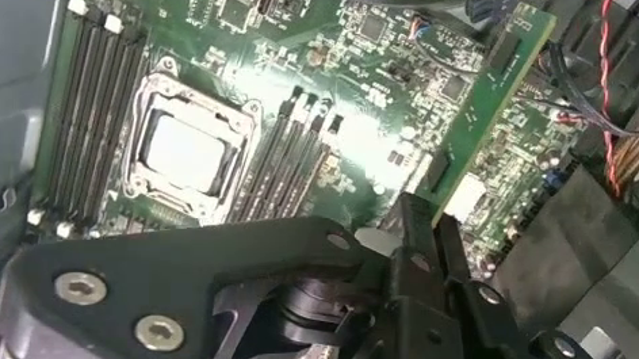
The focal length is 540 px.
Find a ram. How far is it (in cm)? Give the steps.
Position in the image: (497, 83)
Endpoints: (433, 201), (536, 10)
Apparent span = sqrt((536 - 433)^2 + (201 - 10)^2) = 217 px
True span ≈ 5.9 cm
Distance from the camera = focal length * true span / apparent span = 540 * 5.9 / 217 = 14.7 cm
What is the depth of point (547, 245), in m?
0.306
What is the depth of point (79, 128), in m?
0.342
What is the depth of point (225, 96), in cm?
33.0
